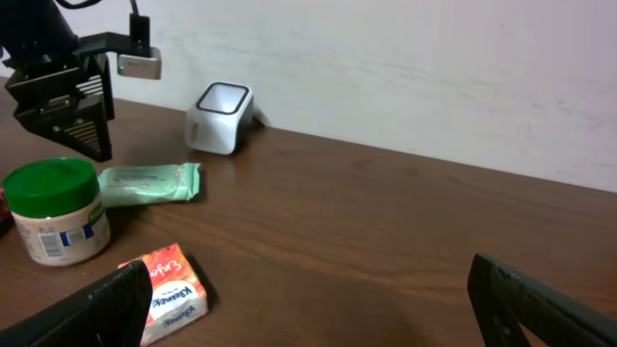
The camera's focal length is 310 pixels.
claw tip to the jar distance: 258 mm
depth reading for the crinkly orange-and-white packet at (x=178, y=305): 236 mm
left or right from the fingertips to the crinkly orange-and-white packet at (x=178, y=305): left
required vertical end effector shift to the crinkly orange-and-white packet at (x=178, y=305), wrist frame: down by 119 mm
